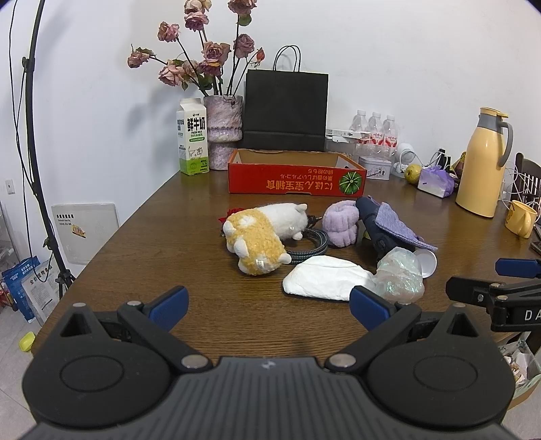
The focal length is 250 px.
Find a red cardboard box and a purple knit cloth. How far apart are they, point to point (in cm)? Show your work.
Red cardboard box: at (258, 171), depth ~ 54.7 cm
Purple knit cloth: at (389, 225), depth ~ 32.5 cm
Difference in the image plane ~ 22.6 cm
Depth difference = 54.7 - 32.5 = 22.2 cm
Total distance = sqrt(difference in the image plane**2 + depth difference**2) = sqrt(22.6**2 + 22.2**2) = 31.7 cm
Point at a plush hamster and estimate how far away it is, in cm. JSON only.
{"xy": [252, 239], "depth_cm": 28.4}
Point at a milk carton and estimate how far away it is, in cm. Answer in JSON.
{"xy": [190, 115], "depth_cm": 64.8}
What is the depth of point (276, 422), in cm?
3.9
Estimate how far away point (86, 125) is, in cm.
76.5
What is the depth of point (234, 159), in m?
0.627
